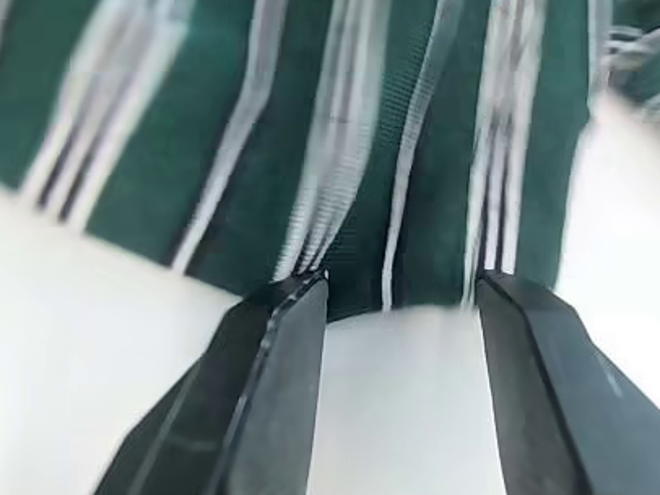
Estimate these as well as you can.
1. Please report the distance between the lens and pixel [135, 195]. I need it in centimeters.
10 cm
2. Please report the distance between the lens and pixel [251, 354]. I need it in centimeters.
7 cm
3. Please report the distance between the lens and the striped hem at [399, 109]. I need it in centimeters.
10 cm
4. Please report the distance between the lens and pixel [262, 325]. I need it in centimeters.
7 cm
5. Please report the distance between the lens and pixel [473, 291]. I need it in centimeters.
9 cm
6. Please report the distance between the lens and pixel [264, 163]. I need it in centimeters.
10 cm
